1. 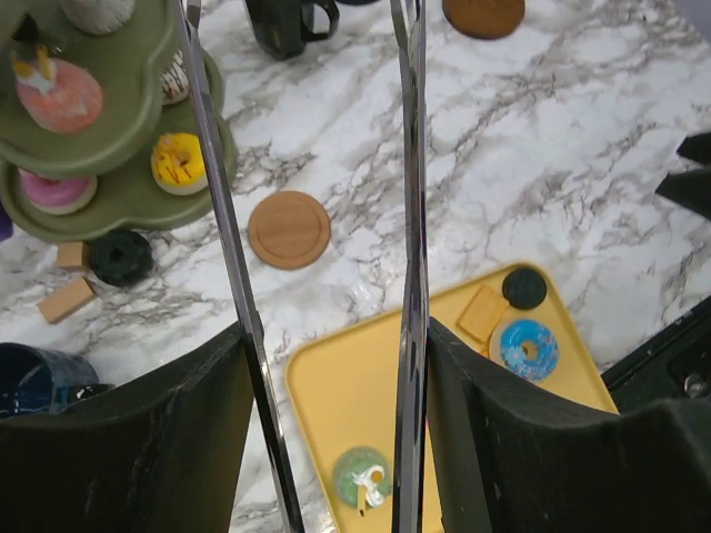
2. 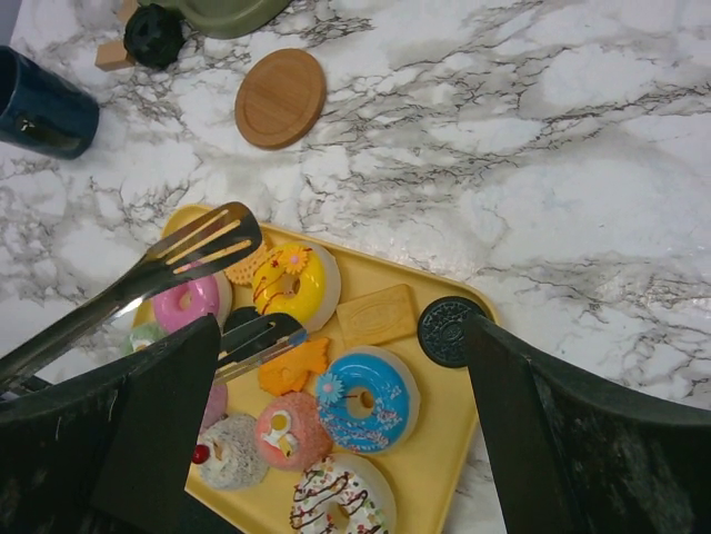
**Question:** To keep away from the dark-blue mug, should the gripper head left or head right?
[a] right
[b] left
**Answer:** [a] right

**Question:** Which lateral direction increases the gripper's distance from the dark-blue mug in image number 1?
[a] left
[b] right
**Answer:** [b] right

